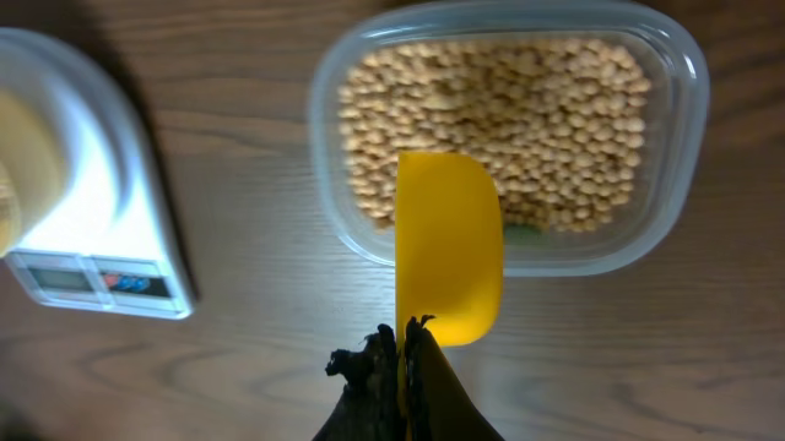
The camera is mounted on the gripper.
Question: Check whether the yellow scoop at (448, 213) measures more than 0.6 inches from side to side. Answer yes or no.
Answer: Yes

